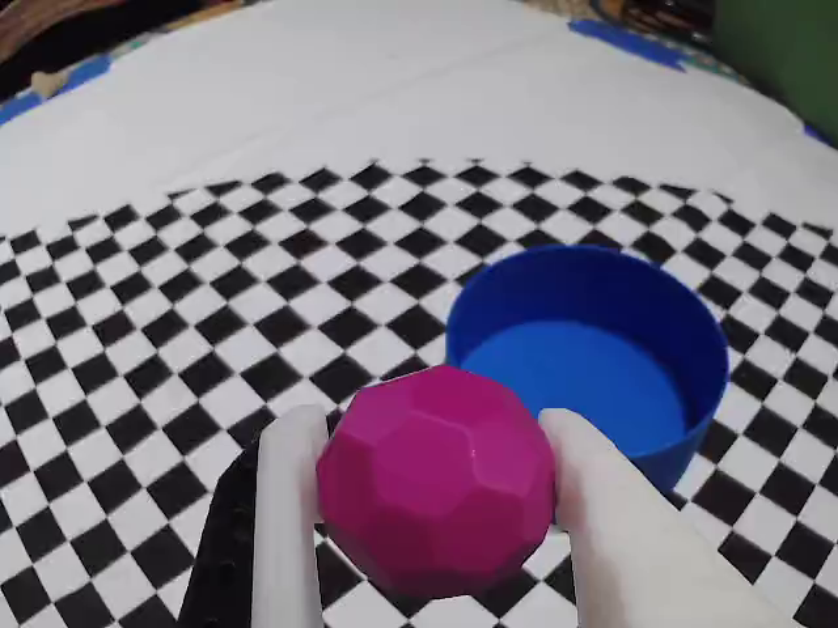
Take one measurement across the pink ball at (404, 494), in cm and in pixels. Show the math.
Physical size: about 3.7 cm
Opposite edges: (324, 520), (551, 449)
Size in the image = sqrt((551 - 324)^2 + (520 - 449)^2) = 238 px
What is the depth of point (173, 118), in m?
0.434
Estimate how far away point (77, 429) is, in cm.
24.6
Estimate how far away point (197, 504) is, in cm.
22.8
